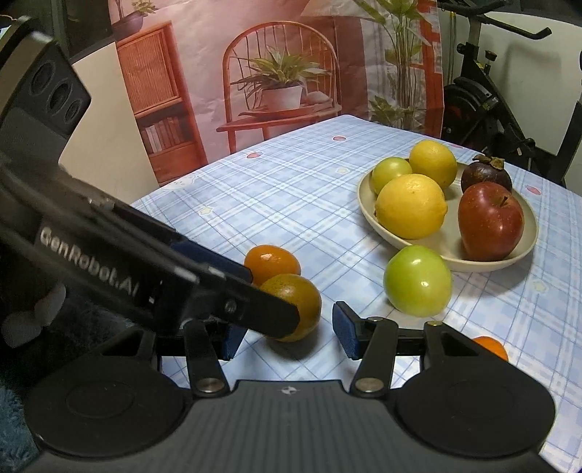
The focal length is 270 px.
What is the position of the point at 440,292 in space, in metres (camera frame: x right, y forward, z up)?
(0.093, 0.144, -0.032)

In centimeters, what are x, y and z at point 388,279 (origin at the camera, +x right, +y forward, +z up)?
(6.6, 16.6, -2.5)

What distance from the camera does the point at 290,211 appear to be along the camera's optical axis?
0.296 meters

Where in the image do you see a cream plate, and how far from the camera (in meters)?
(367, 198), 0.272 meters

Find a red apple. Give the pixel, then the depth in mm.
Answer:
[489,222], 158 mm

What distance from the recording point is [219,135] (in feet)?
2.899

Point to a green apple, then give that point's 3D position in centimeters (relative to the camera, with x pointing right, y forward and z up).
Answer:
[418,282], at (7.9, 14.8, -2.6)

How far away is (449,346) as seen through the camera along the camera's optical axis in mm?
73

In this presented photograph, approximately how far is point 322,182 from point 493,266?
23.2 centimetres

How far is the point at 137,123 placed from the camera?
0.781 meters

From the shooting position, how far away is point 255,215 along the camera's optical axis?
298mm

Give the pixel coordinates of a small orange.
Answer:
(491, 346)

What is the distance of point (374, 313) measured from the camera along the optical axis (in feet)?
0.572

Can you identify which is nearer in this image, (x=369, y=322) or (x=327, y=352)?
(x=369, y=322)

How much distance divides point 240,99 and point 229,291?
0.888 meters

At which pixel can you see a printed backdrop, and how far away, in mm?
[276, 73], 795 mm

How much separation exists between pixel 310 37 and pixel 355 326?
956 mm

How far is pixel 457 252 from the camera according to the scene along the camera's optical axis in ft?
0.659

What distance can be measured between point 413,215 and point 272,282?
0.395 feet

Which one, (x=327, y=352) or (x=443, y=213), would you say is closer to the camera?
(x=327, y=352)

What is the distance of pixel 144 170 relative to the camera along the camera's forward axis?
88.5 centimetres

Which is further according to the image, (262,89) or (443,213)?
(262,89)
